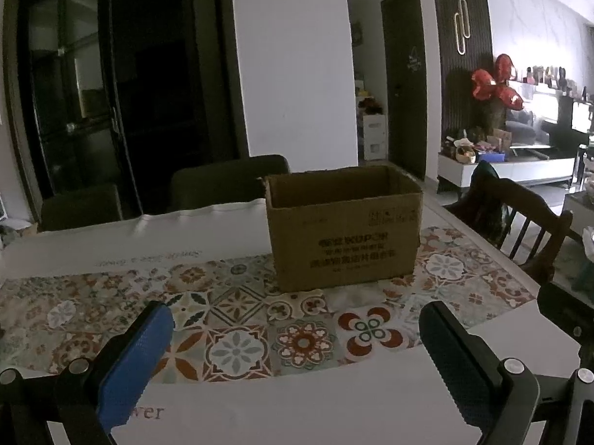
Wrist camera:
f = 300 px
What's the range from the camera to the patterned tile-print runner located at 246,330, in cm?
~39.8 cm
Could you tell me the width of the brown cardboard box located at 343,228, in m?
~0.226 m
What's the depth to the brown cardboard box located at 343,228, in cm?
~41.8 cm
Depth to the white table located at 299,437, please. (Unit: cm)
~24.6 cm
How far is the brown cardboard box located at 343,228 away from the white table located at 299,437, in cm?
~27.8 cm
